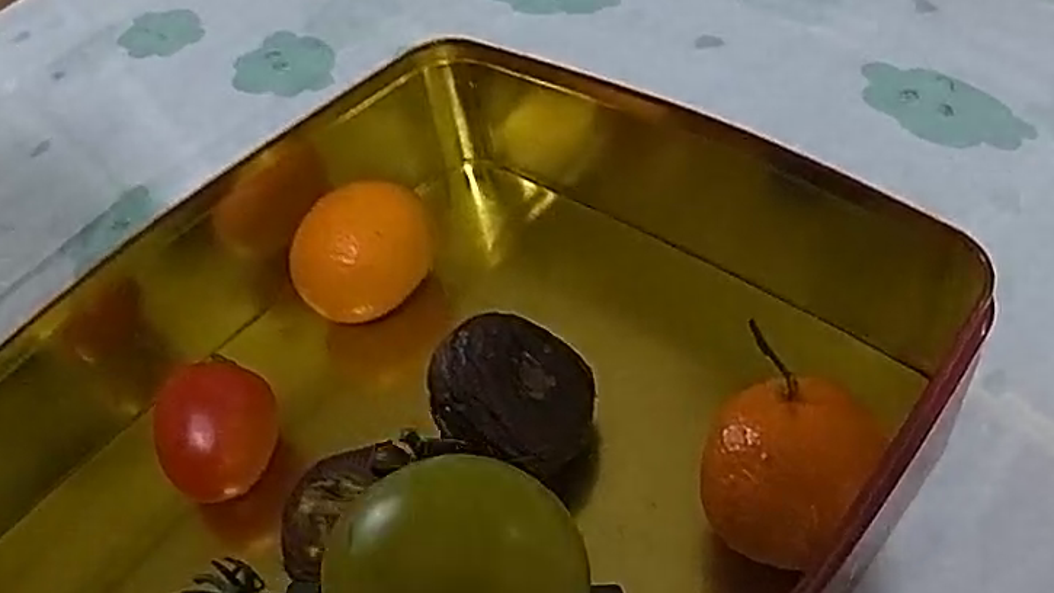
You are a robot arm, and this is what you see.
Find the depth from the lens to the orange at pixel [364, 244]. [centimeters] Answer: Roughly 22.8 cm
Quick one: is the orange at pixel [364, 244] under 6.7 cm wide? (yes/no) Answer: Yes
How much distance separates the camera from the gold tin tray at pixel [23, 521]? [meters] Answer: Roughly 0.226 m
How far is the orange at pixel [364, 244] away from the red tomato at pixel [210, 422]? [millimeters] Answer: Roughly 61 mm
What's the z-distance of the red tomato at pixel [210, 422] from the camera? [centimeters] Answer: Roughly 20.4 cm
